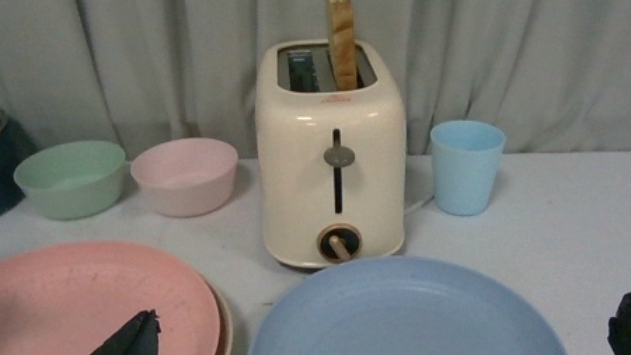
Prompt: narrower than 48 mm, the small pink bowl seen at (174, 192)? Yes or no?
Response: no

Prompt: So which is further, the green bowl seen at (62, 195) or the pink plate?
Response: the green bowl

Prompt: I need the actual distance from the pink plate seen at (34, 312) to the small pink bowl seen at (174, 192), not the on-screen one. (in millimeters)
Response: 183 mm

